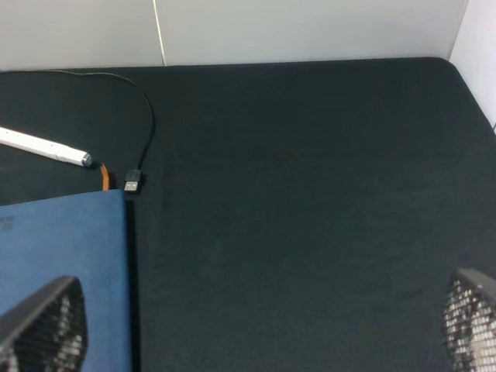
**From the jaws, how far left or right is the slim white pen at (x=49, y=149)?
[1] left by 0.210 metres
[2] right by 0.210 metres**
[1] left by 0.210 metres

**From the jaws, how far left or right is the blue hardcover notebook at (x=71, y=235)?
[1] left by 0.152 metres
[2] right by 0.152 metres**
[1] left by 0.152 metres

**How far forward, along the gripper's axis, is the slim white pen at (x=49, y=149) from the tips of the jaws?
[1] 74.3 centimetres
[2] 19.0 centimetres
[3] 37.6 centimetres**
[3] 37.6 centimetres

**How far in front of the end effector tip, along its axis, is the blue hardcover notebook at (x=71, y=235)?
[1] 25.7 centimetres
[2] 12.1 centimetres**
[1] 25.7 centimetres

